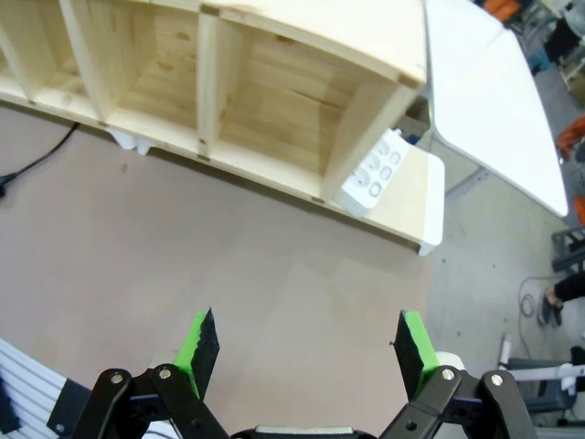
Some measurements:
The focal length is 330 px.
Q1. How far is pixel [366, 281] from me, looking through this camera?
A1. 558 millimeters.

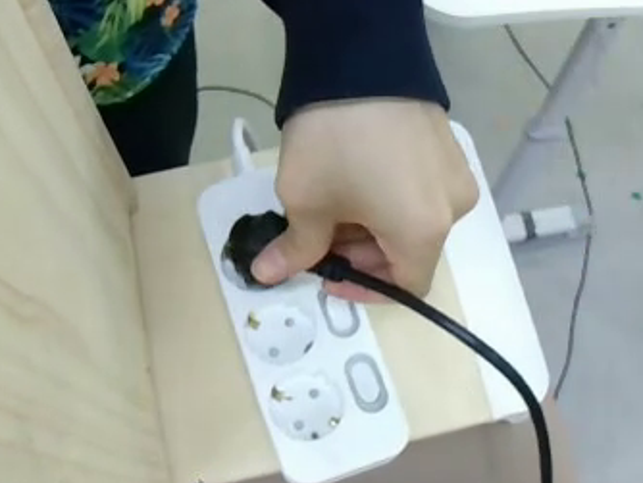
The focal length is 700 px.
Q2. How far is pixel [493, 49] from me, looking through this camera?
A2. 1686 millimeters.

